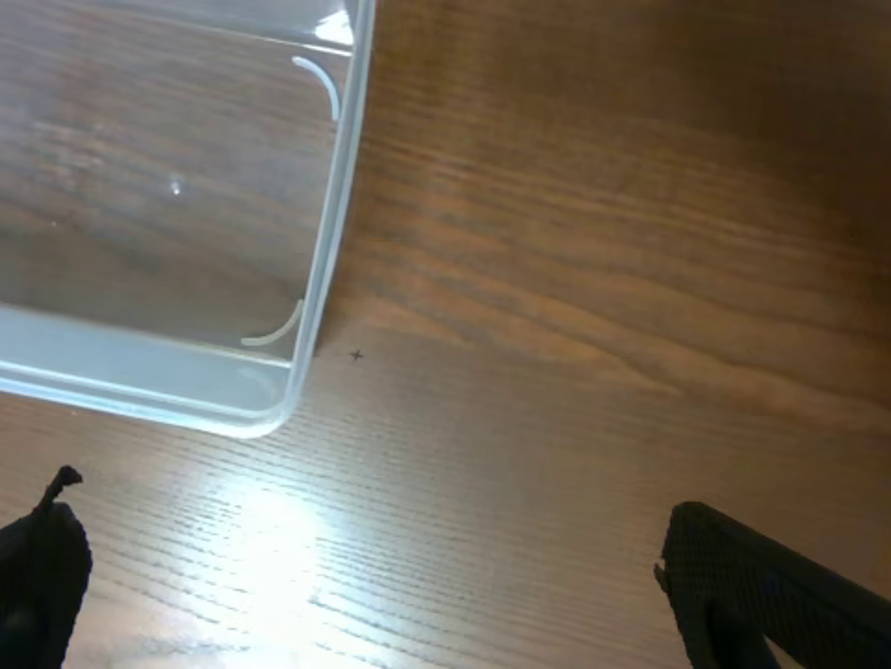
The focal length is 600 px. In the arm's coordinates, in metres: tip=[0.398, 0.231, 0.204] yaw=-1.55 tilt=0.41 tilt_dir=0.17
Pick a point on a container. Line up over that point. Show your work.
Container: at (67, 160)
Going straight down, the gripper lands at: (399, 389)
Error right in the picture ≈ -0.174 m
Error up in the picture ≈ 0.118 m
Picture right, in the arm's axes = (cos(yaw), sin(yaw)) = (cos(-1.55), sin(-1.55)) = (0.021, -1.000)
Picture up, in the arm's axes = (-sin(yaw), cos(yaw)) = (1.000, 0.021)
Move = error right × picture right + error up × picture up = -0.174 × (0.021, -1.000) + 0.118 × (1.000, 0.021) = (0.114, 0.176) m
New position = tip + move = (0.398, 0.231) + (0.114, 0.176) = (0.512, 0.407) m
Distance to move = √(0.114² + 0.176²) = 0.210 m
Lined up before moving (within 0.02 m)? 0.210 ≥ 0.02, so no
